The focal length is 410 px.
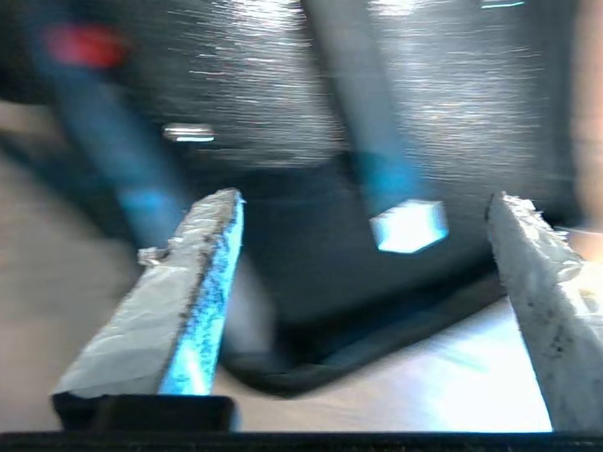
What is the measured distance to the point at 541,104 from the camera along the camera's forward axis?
0.209 m

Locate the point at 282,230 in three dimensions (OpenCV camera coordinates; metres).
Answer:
(-0.010, 0.003, 0.214)

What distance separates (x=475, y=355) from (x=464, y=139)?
0.351m

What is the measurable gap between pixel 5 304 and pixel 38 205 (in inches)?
3.65

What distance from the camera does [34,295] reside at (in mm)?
344

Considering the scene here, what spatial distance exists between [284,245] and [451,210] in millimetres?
96

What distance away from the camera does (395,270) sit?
232 mm

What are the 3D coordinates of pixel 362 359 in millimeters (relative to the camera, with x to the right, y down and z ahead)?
(33, 74, 224)

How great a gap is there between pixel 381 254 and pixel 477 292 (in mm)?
64

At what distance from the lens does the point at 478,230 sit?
234mm

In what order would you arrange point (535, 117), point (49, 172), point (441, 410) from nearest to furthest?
point (535, 117) < point (49, 172) < point (441, 410)

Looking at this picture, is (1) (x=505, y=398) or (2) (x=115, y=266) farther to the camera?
(1) (x=505, y=398)

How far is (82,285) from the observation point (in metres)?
0.349

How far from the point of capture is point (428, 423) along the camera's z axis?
0.503 metres

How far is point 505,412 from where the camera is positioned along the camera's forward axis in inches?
20.76

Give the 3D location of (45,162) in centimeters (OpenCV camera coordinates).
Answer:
(-18.4, -4.5, 30.7)

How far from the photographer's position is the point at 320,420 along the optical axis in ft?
1.518

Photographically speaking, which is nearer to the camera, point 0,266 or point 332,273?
point 332,273

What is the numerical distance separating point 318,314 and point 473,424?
41.7 centimetres

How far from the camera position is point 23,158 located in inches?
11.94

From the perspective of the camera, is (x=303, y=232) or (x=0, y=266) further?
(x=0, y=266)

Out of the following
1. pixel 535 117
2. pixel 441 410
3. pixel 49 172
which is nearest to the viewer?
pixel 535 117

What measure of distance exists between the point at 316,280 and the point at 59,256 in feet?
0.747
